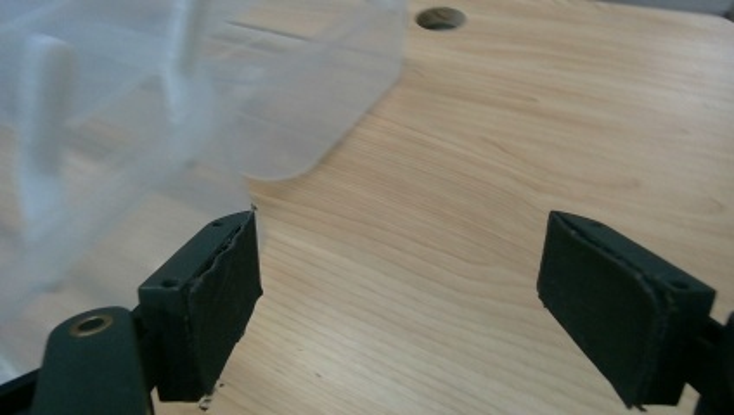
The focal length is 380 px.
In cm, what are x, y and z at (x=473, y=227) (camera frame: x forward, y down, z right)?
(22.0, 1.2, 6.3)

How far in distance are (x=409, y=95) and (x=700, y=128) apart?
0.669 feet

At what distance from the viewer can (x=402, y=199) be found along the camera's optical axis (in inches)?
9.29

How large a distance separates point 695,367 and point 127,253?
0.253 metres

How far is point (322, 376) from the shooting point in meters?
0.175

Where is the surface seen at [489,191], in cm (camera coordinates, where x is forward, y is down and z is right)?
(23.6, -1.0, 7.7)

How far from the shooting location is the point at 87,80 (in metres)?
0.341

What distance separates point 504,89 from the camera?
0.986ft

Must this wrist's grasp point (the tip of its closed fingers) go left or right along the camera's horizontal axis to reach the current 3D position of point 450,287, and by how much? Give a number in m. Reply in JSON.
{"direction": "right", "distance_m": 0.036}

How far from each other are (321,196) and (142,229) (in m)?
0.112

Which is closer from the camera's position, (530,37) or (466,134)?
(466,134)

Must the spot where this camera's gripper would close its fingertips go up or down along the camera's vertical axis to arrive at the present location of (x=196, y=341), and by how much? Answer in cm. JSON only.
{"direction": "down", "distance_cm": 1.7}

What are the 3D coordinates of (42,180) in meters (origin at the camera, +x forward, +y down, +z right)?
(0.111, -0.008, -0.097)

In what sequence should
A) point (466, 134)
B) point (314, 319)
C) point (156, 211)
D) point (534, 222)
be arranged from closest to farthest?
1. point (314, 319)
2. point (534, 222)
3. point (156, 211)
4. point (466, 134)

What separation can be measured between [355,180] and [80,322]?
7.61 inches

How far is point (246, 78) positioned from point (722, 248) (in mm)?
351

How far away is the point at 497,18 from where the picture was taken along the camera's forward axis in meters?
0.374

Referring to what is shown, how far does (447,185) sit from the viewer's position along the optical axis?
24.1 cm

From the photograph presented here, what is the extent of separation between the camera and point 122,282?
0.210 m

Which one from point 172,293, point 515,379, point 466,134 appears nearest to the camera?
point 172,293

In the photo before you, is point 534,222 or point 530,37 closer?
point 534,222

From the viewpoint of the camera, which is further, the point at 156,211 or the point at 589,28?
the point at 589,28

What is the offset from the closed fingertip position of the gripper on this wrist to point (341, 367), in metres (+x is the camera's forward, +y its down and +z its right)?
(0.064, 0.069, -0.020)

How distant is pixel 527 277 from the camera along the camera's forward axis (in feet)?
0.651

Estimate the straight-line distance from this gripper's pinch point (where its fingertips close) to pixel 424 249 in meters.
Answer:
0.105

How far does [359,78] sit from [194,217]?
152mm

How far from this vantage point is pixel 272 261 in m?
0.214
